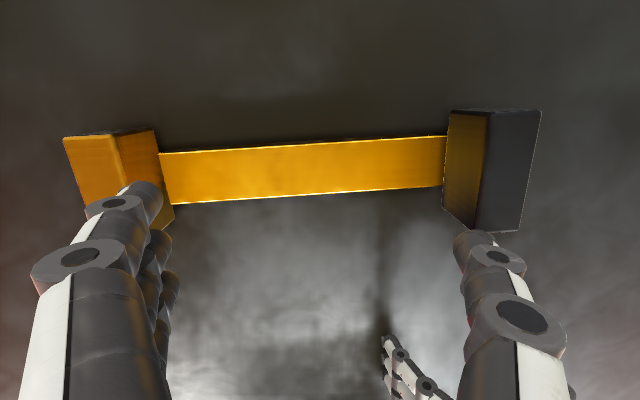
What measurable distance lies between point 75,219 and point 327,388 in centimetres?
29.6

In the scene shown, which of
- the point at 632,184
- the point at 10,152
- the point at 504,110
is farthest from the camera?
the point at 632,184

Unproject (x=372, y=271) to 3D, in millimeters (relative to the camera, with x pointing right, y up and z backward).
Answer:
(49, -67, -264)

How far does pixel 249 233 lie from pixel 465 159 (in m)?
0.177

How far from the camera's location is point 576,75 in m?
0.214

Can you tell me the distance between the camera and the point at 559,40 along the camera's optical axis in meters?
0.206

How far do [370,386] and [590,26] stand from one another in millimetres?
378

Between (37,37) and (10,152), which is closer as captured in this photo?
(37,37)

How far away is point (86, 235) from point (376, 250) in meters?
0.217

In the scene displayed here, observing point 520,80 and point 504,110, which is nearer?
point 504,110

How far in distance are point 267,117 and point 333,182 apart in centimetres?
7.0

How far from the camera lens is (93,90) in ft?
0.663

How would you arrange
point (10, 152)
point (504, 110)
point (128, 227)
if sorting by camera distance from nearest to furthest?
point (128, 227), point (504, 110), point (10, 152)

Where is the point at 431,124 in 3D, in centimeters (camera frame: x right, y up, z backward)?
(8.8, 5.9, -22.1)

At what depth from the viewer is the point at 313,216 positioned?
24.3 cm

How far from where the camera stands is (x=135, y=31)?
7.53 inches

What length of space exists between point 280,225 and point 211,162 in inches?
3.04

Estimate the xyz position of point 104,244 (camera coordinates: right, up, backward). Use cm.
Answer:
(-5.5, -1.1, -7.2)

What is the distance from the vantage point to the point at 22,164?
217 millimetres

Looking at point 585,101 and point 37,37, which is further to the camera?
point 585,101

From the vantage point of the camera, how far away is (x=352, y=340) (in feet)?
0.955

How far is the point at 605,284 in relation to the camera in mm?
282

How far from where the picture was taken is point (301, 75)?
205mm
